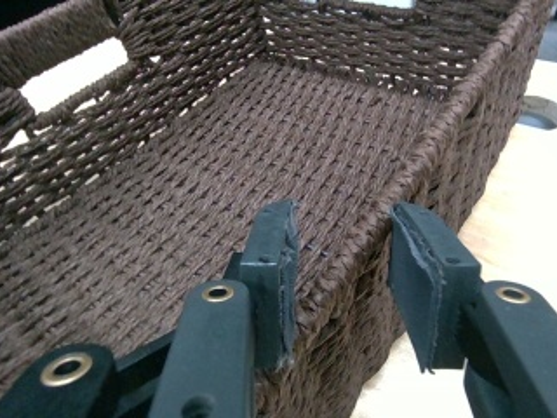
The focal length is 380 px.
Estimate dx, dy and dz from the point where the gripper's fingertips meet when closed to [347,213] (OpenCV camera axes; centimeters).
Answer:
(2.7, -0.4, 13.5)

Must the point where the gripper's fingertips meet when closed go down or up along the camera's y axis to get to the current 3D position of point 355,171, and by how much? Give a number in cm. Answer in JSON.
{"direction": "up", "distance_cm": 3.3}

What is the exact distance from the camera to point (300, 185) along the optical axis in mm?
270

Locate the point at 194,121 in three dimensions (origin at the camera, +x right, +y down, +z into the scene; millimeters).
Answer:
(-74, -78, 343)

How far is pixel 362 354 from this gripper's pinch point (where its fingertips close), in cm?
6.1

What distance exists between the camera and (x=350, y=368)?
134 millimetres

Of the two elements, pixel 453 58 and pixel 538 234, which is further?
pixel 453 58

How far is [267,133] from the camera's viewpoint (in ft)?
1.030

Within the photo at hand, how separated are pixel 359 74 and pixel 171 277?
233 millimetres

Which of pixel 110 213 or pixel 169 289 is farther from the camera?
pixel 110 213

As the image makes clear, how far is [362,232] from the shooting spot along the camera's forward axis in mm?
96

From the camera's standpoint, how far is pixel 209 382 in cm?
5.1

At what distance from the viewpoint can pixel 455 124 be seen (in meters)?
0.141

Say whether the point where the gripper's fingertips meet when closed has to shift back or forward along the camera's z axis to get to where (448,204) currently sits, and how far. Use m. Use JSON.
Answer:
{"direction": "forward", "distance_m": 0.061}

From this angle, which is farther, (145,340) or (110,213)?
(110,213)

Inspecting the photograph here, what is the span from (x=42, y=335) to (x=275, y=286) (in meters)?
0.217

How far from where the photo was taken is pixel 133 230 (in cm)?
27.3

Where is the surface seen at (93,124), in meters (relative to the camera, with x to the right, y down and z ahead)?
(-0.138, -0.063, 0.296)

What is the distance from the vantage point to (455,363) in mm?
75

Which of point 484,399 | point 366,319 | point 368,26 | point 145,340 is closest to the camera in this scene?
point 484,399

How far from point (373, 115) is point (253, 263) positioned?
0.258 m

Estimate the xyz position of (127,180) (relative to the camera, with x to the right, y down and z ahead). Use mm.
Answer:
(-117, -23, 308)

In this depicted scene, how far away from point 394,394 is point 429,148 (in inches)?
4.97

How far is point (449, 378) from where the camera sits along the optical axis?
18.0cm

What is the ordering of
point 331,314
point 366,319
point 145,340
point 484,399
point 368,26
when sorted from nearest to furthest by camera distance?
point 484,399, point 331,314, point 366,319, point 145,340, point 368,26

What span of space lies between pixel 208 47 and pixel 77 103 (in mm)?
121
